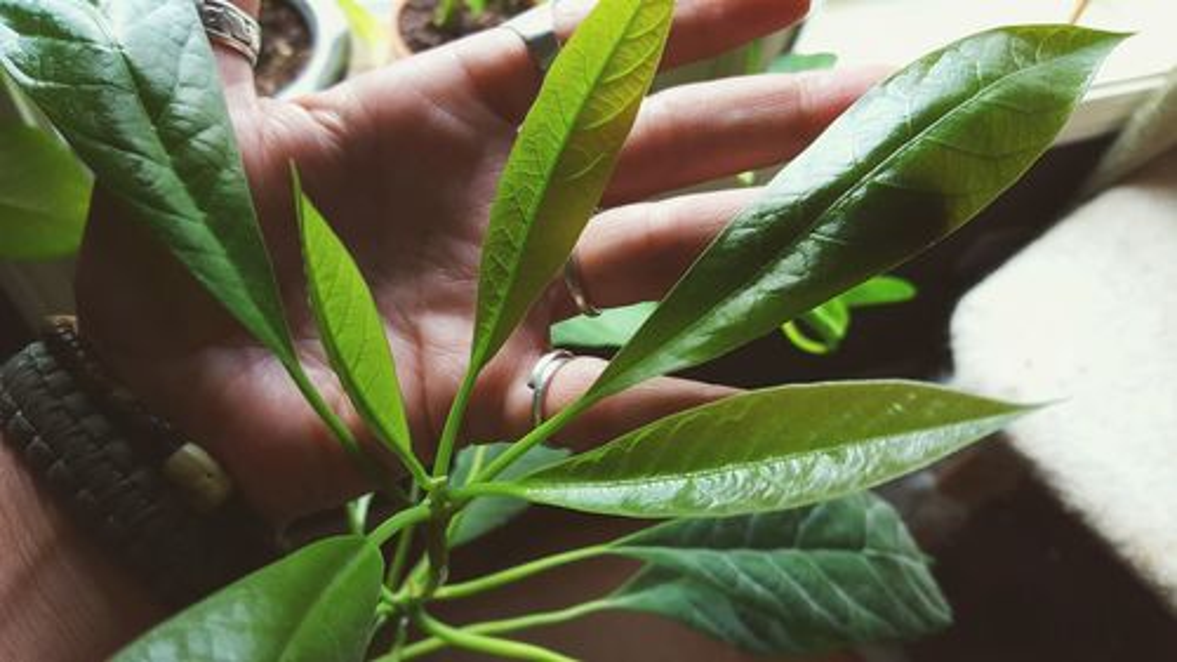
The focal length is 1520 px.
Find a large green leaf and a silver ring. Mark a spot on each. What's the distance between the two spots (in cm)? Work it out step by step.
Large green leaf: pixel (768, 448), depth ≈ 30.5 cm
Silver ring: pixel (544, 380), depth ≈ 38.3 cm
Difference across the image ≈ 4.9 cm
Depth difference = 38.3 - 30.5 = 7.8 cm
Distance = √(difference across the image² + depth difference²) = √(4.9² + 7.8²) = 9.2 cm
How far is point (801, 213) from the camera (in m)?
0.327
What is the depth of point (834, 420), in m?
0.301
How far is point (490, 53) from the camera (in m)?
0.402
